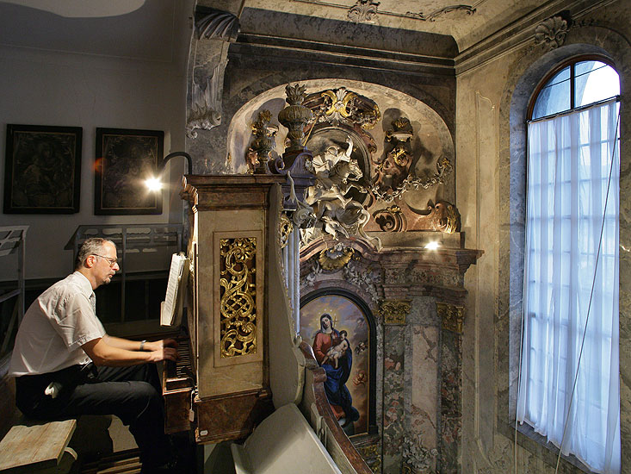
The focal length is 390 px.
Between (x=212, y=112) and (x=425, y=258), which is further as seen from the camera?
(x=425, y=258)

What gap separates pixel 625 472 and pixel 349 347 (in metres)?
2.94

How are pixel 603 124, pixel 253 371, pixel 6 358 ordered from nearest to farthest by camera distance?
pixel 253 371 < pixel 6 358 < pixel 603 124

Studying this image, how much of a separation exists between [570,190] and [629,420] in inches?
79.3

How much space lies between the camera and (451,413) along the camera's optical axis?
511 centimetres

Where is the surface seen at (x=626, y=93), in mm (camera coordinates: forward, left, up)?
(3273, -2547, 1175)

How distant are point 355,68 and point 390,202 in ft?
5.79

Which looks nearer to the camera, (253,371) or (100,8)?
(253,371)

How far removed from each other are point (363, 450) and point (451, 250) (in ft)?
9.45

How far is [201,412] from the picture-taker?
1587 millimetres

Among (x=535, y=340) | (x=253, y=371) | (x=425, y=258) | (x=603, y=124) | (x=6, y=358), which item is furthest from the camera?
(x=425, y=258)

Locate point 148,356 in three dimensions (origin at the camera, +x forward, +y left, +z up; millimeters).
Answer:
(1925, 822, -586)

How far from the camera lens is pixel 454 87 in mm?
5069

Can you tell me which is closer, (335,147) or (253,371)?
(253,371)

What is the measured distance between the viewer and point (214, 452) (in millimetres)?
1708

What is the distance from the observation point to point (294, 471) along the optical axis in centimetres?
123

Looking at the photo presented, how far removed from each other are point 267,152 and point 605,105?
3.29 m

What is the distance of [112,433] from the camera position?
2437 millimetres

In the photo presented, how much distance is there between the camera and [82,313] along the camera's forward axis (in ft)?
6.32

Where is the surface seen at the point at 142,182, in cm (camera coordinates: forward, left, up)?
(506, 224, 71)

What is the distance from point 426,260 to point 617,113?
2568 millimetres

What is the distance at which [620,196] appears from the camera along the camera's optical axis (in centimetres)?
331

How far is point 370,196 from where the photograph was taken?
17.4ft
